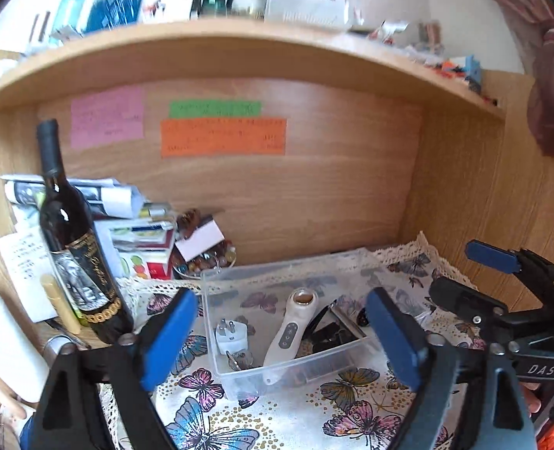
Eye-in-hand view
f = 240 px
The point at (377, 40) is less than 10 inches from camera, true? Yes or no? yes
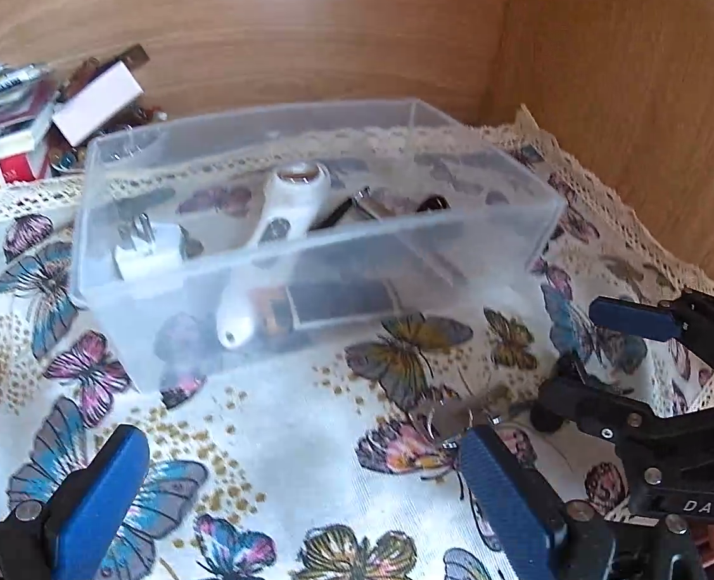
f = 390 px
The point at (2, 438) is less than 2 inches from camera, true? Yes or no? no
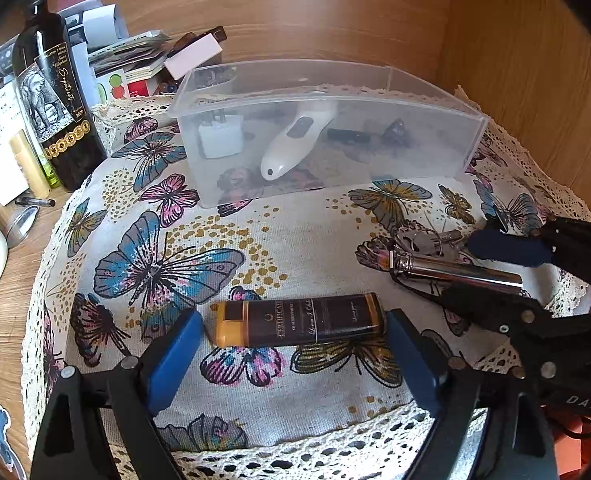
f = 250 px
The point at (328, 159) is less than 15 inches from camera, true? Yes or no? yes
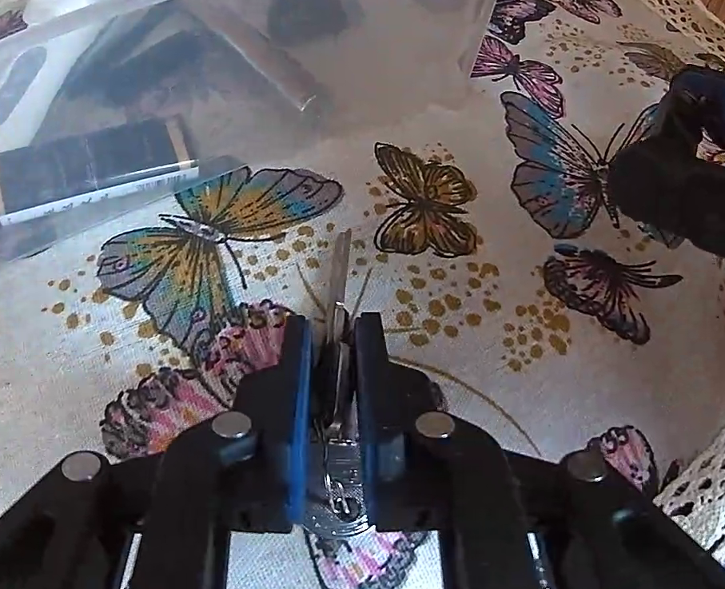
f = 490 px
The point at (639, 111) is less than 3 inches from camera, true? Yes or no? no
